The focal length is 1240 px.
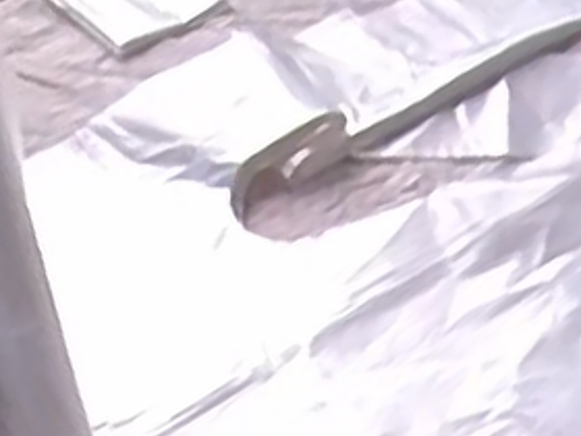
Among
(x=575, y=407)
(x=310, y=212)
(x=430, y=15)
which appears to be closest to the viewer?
(x=575, y=407)

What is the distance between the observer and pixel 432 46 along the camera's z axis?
0.550m

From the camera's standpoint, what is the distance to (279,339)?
1.454ft

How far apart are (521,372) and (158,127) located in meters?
0.174

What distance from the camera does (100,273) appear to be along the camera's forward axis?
46.6 cm

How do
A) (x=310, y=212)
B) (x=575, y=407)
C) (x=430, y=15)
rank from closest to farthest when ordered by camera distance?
(x=575, y=407)
(x=310, y=212)
(x=430, y=15)

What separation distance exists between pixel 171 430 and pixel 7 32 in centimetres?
22.5

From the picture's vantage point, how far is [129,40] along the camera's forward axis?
0.554m

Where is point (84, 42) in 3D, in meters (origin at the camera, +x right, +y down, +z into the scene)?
(-0.091, -0.077, 0.557)

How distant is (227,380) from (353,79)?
0.159m

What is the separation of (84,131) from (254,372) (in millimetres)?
132

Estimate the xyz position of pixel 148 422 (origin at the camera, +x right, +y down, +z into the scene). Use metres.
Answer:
(-0.047, 0.068, 0.423)

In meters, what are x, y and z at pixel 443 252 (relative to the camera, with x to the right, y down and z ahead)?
(0.058, 0.013, 0.469)

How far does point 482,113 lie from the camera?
53.2 cm

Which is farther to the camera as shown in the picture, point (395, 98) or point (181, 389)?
point (395, 98)

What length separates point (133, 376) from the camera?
434 millimetres

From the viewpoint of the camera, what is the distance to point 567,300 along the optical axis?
0.461m

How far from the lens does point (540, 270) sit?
470 mm

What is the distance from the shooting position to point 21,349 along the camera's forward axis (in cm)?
22.1

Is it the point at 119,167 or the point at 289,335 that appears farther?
the point at 119,167

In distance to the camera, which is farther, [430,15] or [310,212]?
[430,15]

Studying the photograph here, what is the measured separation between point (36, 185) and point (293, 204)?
9.9cm

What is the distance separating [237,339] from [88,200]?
0.290 feet
